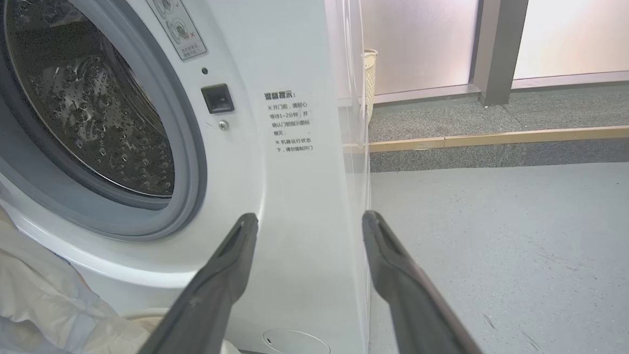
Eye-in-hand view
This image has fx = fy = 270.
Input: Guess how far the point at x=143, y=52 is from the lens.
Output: That's 20.4 centimeters.
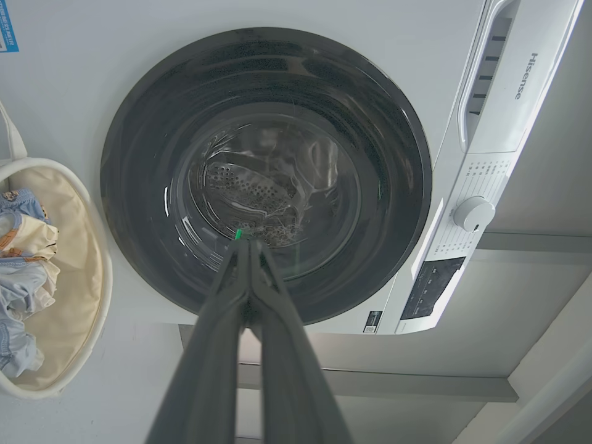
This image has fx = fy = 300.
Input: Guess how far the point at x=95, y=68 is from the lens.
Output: That's 36.5 centimeters.
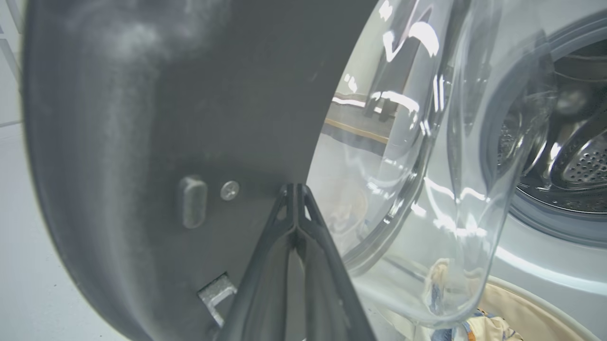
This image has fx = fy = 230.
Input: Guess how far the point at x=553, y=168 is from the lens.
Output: That's 35.4 centimeters.
